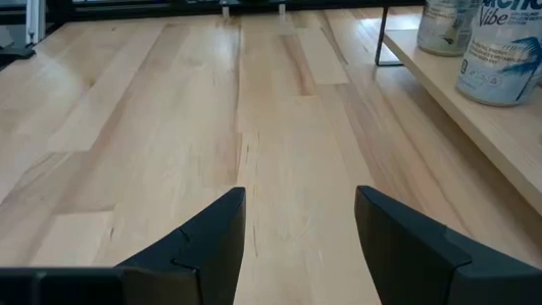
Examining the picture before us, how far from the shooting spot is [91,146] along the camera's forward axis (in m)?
0.317

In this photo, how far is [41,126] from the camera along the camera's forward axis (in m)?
0.348

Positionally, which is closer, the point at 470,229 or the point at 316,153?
the point at 470,229

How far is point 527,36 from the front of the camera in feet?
0.745

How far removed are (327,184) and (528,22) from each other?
0.181 m

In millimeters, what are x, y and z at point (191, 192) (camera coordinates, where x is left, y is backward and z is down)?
(63, -265, 32)

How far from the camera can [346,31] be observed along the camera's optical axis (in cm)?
54.2

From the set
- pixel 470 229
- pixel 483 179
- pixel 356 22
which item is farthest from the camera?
pixel 356 22

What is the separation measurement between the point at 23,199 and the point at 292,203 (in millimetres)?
214

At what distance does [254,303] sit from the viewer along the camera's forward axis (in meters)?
0.194

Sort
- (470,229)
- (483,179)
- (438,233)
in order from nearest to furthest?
(438,233) → (470,229) → (483,179)

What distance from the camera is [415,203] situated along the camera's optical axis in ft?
0.814

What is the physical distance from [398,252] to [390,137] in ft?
0.826

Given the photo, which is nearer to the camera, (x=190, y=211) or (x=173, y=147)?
(x=190, y=211)

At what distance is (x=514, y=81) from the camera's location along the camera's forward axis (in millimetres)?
249

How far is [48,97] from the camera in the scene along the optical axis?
1.305ft

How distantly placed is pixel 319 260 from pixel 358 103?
20.3cm

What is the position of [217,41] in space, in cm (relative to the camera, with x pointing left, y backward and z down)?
(8.4, -52.2, -17.7)

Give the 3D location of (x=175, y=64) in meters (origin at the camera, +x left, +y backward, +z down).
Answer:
(0.134, -0.460, -0.123)

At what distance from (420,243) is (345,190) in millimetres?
195

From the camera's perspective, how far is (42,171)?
29.1 cm

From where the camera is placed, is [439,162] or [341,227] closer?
[341,227]

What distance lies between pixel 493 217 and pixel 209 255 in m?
0.245
